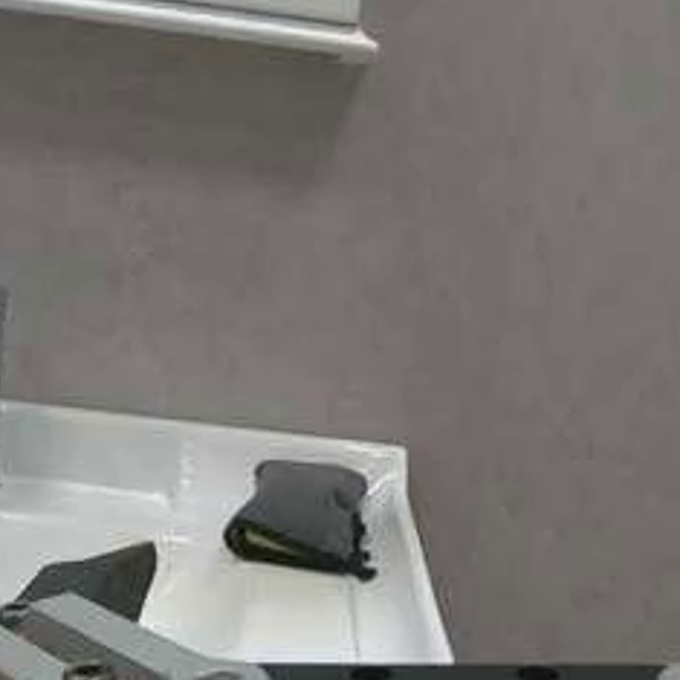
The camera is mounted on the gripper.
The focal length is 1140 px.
Prompt: I'd like the distance from the camera to the dark folded towel @ x=299, y=513. Roughly is fine. Say it as you would aloud.
Response: nine hundred sixty-six millimetres

Prompt: need width of the dark folded towel @ x=299, y=513
Roughly is fine. Say it as you would aloud.
Response: one hundred eight millimetres

